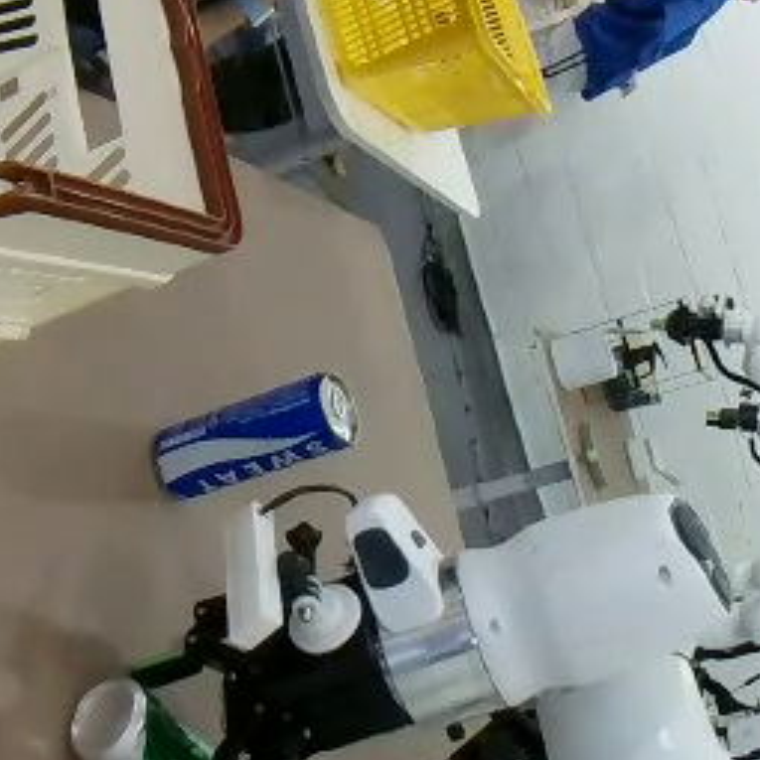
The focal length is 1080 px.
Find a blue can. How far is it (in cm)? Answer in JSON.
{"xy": [260, 430], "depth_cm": 69.4}
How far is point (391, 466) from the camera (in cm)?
118.3
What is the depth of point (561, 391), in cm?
271.0
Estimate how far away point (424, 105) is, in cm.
137.4
